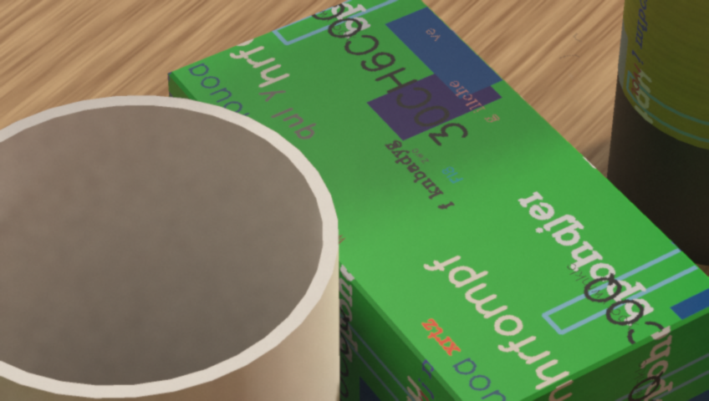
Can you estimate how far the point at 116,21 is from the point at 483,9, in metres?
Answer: 0.106 m
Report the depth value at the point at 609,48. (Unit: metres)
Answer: Close to 0.665 m.
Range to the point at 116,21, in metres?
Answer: Its depth is about 0.674 m.
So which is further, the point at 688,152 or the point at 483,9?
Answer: The point at 483,9 is the more distant one.
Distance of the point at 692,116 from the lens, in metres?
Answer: It's roughly 0.571 m from the lens.
